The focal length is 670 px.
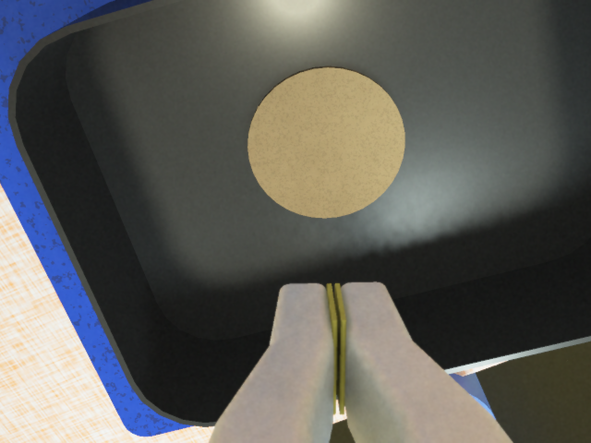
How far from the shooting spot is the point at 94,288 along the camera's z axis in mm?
318

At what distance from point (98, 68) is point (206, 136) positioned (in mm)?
65

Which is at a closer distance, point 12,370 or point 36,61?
point 36,61

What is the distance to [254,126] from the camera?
35.5 centimetres

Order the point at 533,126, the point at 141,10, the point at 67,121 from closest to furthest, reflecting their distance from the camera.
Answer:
the point at 141,10, the point at 67,121, the point at 533,126

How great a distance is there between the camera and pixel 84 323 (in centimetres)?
41.2

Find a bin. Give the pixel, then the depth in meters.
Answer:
(464, 224), 0.388 meters

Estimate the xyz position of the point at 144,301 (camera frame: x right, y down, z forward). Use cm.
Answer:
(-8.7, 4.6, 38.3)

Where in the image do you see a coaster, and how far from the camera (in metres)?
[326, 142], 0.360 metres

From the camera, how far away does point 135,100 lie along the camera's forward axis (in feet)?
1.15

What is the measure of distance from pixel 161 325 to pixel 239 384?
2.42 inches

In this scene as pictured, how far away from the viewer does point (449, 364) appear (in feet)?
1.12

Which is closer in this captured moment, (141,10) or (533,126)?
(141,10)

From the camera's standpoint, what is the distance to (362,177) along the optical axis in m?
0.37

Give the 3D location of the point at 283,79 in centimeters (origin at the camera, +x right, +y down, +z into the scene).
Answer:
(-0.7, -7.4, 34.9)

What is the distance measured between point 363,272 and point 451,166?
0.267 feet

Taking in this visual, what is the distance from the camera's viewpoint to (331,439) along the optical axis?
36.18 inches

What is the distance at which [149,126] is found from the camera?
0.36 meters
